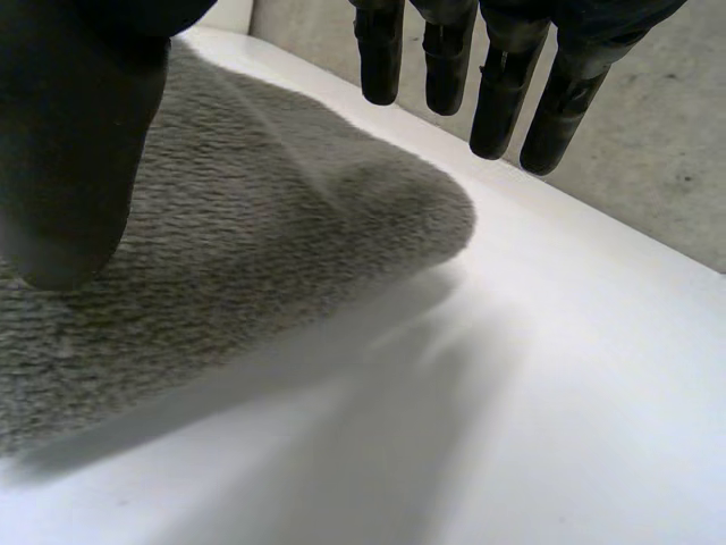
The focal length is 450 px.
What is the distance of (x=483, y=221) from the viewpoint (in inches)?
16.80

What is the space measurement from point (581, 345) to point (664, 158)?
36.4 centimetres

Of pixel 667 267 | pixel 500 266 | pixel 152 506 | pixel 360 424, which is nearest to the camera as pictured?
pixel 152 506

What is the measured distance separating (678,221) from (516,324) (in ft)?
1.248

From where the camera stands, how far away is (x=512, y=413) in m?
0.225

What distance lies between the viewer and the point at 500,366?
0.254m

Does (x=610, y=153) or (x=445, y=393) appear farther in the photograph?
(x=610, y=153)

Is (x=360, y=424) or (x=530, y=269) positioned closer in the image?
(x=360, y=424)

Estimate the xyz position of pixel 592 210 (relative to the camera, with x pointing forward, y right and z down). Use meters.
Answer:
(0.576, 0.303, -0.075)

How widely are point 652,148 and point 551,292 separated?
31.6cm

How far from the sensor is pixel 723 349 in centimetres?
35.7

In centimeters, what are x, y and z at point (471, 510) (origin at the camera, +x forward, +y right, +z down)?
(17.2, 4.3, 9.4)

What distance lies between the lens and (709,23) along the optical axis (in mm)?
474

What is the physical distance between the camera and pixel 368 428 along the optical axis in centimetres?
18.9

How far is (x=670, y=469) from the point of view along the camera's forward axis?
0.221m

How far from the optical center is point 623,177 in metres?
0.558

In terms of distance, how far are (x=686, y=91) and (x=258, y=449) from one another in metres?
0.590

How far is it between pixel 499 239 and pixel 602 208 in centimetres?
26.5

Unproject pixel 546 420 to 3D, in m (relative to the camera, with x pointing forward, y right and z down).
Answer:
(0.227, 0.096, 0.078)

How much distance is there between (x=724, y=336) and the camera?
37.9cm

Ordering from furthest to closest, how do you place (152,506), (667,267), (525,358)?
(667,267), (525,358), (152,506)

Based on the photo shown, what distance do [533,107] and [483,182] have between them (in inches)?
6.32

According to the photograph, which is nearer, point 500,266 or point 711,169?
point 500,266
